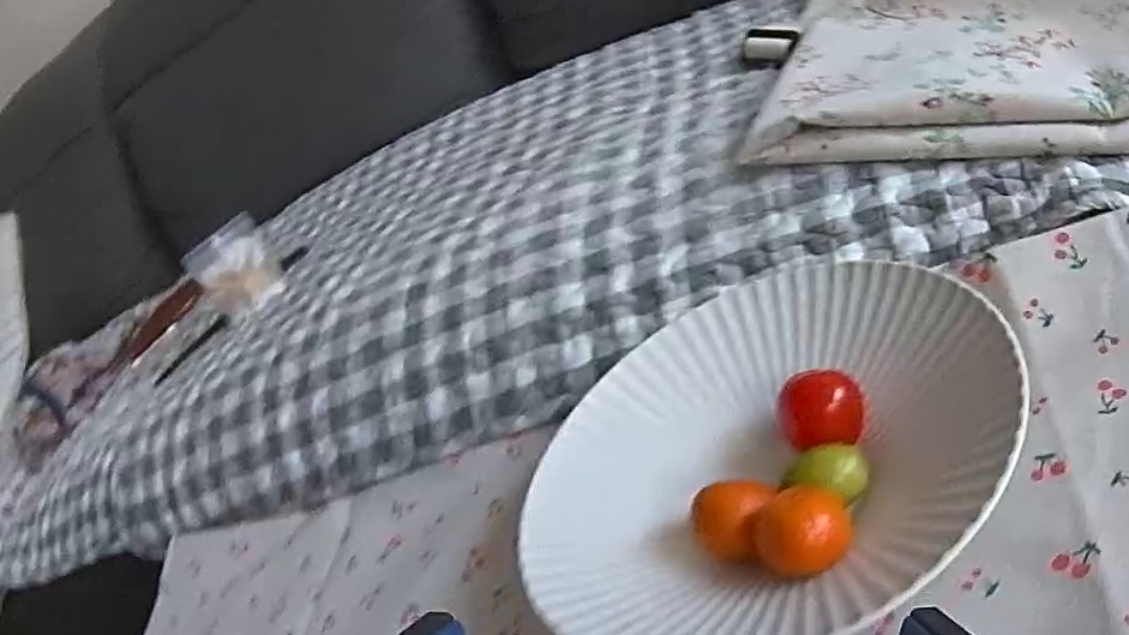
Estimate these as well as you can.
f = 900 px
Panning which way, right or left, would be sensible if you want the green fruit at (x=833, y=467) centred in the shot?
right
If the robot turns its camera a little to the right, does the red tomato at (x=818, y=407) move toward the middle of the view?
yes
